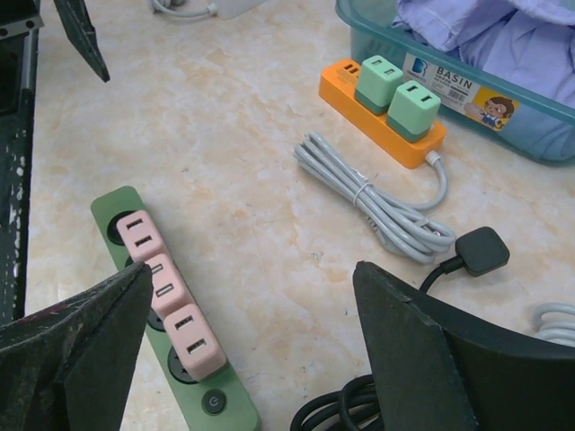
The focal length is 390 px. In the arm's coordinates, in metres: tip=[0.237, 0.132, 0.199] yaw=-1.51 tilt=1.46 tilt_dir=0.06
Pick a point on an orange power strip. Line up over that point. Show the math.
Orange power strip: pixel (340, 74)
Where the gripper would land: (256, 377)
Error right in the picture ~ 0.093 m
Error up in the picture ~ 0.327 m
Picture right, in the arm's axes = (cos(yaw), sin(yaw)) = (cos(-1.51), sin(-1.51)) = (0.061, -0.998)
Picture up, in the arm's axes = (-sin(yaw), cos(yaw)) = (0.998, 0.061)
Move = error right * picture right + error up * picture up = 0.093 * (0.061, -0.998) + 0.327 * (0.998, 0.061) = (0.332, -0.073) m
New position = tip + move = (0.237, 0.132) + (0.332, -0.073) = (0.569, 0.059) m
Distance to move = sqrt(0.332**2 + (-0.073)**2) = 0.340 m
Lined up already (within 0.02 m)? 0.340 >= 0.02, so no
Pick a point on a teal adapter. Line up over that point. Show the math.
Teal adapter: pixel (380, 80)
Where the gripper would land: (256, 377)
Error right in the picture ~ 0.120 m
Error up in the picture ~ 0.264 m
Picture right, in the arm's axes = (cos(yaw), sin(yaw)) = (cos(-1.51), sin(-1.51)) = (0.061, -0.998)
Picture up, in the arm's axes = (-sin(yaw), cos(yaw)) = (0.998, 0.061)
Move = error right * picture right + error up * picture up = 0.120 * (0.061, -0.998) + 0.264 * (0.998, 0.061) = (0.271, -0.104) m
New position = tip + move = (0.237, 0.132) + (0.271, -0.104) = (0.508, 0.028) m
Distance to move = sqrt(0.271**2 + (-0.104)**2) = 0.290 m
Lined up already (within 0.02 m)? 0.290 >= 0.02, so no
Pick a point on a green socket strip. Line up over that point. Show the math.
Green socket strip: pixel (120, 202)
Where the gripper would land: (256, 377)
Error right in the picture ~ -0.130 m
Error up in the picture ~ 0.150 m
Picture right, in the arm's axes = (cos(yaw), sin(yaw)) = (cos(-1.51), sin(-1.51)) = (0.061, -0.998)
Picture up, in the arm's axes = (-sin(yaw), cos(yaw)) = (0.998, 0.061)
Move = error right * picture right + error up * picture up = -0.130 * (0.061, -0.998) + 0.150 * (0.998, 0.061) = (0.142, 0.139) m
New position = tip + move = (0.237, 0.132) + (0.142, 0.139) = (0.379, 0.271) m
Distance to move = sqrt(0.142**2 + 0.139**2) = 0.199 m
Lined up already (within 0.02 m)? 0.199 >= 0.02, so no
